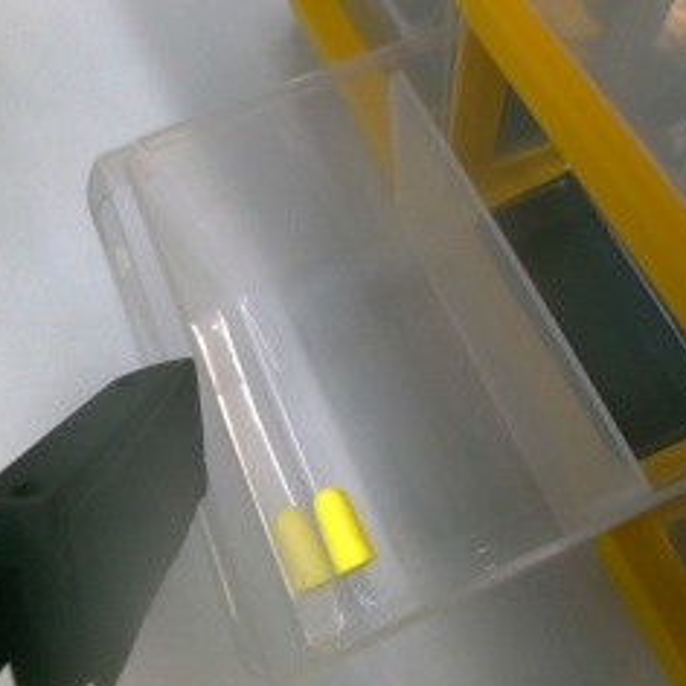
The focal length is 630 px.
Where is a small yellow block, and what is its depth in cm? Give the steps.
Pixel: (347, 539)
Opposite edges: (322, 493), (357, 567)
Span in the image = √((357 - 322)² + (567 - 493)²) = 82 px
Physical span ≈ 2.3 cm
Distance from the camera = focal length × physical span / span in the image = 630 × 2.3 / 82 = 17.7 cm
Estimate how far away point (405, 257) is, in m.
0.246
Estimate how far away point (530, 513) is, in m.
0.212
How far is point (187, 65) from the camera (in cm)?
27.9
